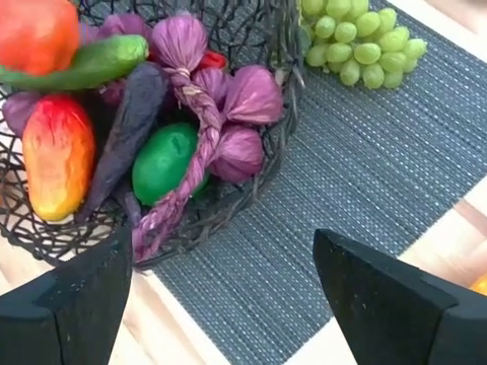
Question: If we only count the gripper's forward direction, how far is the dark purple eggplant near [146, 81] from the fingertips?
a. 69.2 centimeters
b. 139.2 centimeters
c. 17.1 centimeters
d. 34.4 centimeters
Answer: c

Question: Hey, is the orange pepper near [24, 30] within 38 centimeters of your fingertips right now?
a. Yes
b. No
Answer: a

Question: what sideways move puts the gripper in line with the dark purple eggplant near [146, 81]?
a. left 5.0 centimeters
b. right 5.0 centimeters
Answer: a

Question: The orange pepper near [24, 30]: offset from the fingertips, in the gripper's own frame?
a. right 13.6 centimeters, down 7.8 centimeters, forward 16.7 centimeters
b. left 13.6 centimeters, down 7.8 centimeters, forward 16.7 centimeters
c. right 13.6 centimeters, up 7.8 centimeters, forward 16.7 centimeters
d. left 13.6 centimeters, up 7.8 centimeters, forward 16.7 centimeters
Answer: d

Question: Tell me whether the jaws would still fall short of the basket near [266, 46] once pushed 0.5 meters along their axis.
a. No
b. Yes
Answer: a

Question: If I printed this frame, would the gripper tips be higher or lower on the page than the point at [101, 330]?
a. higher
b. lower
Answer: a

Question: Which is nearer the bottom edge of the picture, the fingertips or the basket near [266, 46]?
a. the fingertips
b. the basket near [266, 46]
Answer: a

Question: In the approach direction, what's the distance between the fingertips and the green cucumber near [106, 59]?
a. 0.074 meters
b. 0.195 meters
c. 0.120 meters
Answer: b

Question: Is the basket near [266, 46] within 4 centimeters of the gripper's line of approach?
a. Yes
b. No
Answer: b

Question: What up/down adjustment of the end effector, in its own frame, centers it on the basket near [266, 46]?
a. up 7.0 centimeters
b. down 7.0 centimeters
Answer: a

